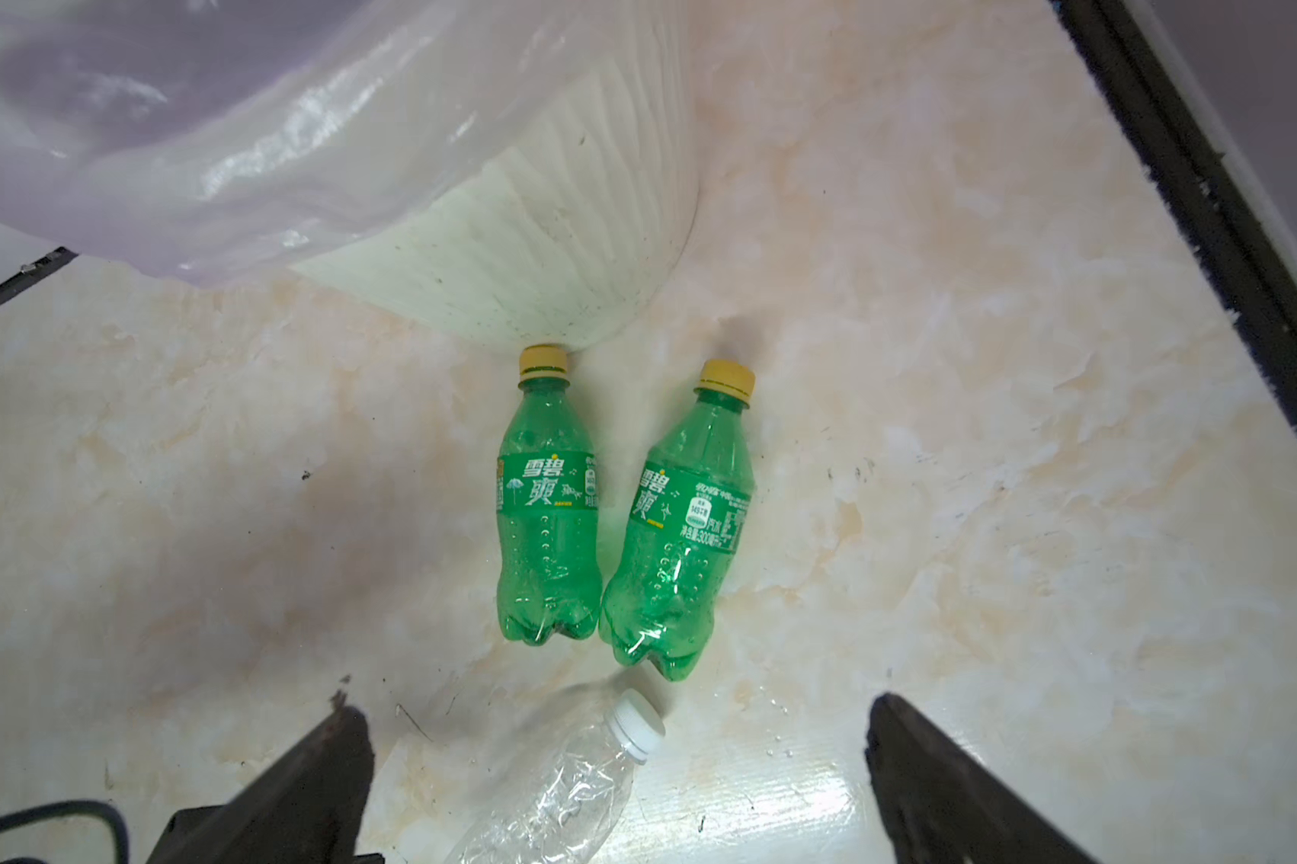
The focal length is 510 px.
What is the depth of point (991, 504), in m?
0.277
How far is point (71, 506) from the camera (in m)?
0.470
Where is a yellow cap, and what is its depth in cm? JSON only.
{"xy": [727, 376], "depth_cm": 27.9}
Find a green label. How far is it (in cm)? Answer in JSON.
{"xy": [681, 503], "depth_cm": 26.0}
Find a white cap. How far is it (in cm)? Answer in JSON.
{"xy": [635, 725], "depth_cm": 28.4}
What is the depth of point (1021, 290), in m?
0.284
